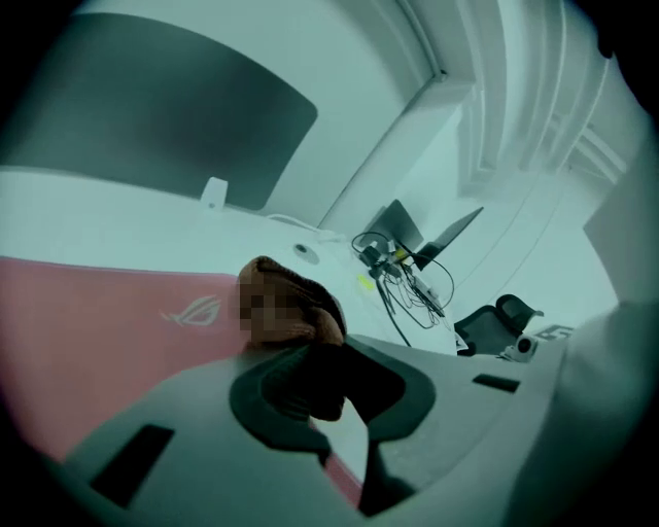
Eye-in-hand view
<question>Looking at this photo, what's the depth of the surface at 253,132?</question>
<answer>0.190m</answer>
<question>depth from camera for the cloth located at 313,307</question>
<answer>0.099m</answer>
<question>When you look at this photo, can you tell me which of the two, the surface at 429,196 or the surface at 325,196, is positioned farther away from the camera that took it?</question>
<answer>the surface at 429,196</answer>
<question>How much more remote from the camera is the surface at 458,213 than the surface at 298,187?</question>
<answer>0.542m</answer>
